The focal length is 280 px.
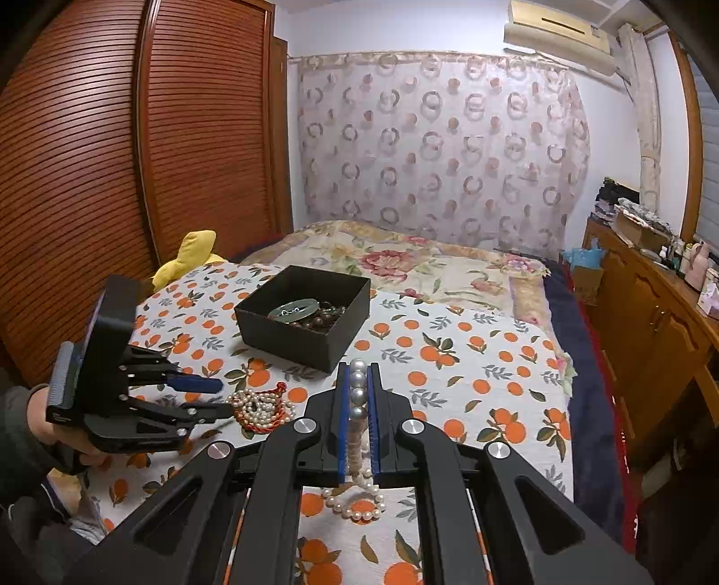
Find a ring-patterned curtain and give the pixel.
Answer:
(441, 134)

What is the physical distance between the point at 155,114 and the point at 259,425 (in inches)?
40.98

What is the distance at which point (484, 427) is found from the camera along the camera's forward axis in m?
0.229

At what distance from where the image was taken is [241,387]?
27.5 centimetres

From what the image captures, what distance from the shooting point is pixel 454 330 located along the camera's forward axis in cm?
35.9

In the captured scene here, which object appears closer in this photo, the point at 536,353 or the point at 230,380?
the point at 230,380

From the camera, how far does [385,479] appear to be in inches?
2.61

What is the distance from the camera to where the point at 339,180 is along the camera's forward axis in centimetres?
213.9

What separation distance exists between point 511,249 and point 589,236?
0.672 metres

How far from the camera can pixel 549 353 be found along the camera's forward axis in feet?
1.007

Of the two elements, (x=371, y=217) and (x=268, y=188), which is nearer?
(x=268, y=188)

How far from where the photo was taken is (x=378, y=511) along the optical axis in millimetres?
168

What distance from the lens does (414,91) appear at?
1.568 metres

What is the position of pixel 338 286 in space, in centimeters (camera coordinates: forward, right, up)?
(38.1, -2.7, 2.4)

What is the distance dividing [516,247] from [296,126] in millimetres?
2067

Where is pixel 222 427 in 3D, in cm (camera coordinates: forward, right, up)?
(22.9, -13.3, -12.2)

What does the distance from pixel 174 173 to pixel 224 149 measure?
28.3 centimetres

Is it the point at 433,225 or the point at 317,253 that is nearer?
the point at 317,253
